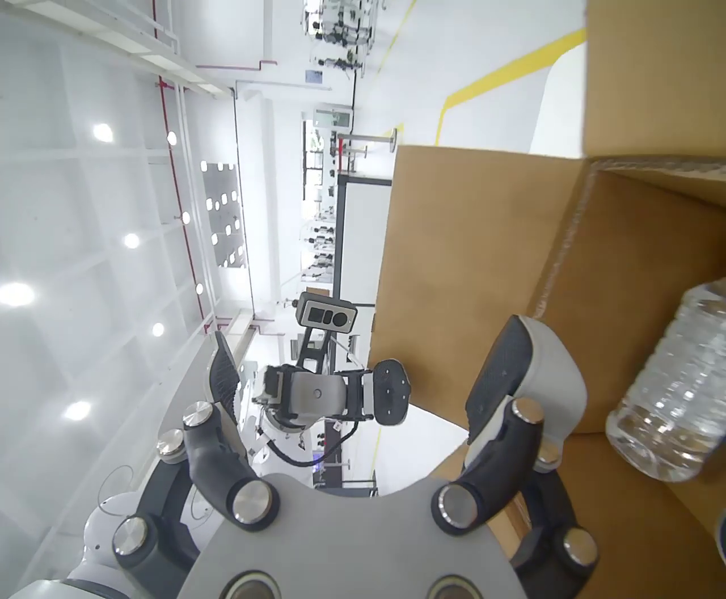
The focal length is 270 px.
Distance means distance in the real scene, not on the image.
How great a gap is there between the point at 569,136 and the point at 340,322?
389 millimetres

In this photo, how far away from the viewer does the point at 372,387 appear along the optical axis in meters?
0.267

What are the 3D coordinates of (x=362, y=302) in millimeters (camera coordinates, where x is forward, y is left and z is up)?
(835, -19, 6)

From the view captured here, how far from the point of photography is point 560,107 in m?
0.349

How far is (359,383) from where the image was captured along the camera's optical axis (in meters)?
0.274

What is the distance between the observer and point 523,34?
1.159 meters

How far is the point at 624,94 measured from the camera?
0.115m

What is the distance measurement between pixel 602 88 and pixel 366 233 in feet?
2.063

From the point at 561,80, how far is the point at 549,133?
0.071m

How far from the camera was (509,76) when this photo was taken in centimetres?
128.6

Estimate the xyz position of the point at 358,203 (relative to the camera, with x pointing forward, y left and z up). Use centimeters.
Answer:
(70.5, -0.7, 26.2)

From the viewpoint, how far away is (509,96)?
1292 mm

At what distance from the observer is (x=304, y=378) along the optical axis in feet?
0.876

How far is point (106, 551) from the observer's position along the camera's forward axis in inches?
14.13

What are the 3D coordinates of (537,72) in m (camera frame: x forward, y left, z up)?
(1.106, -0.813, 1.049)
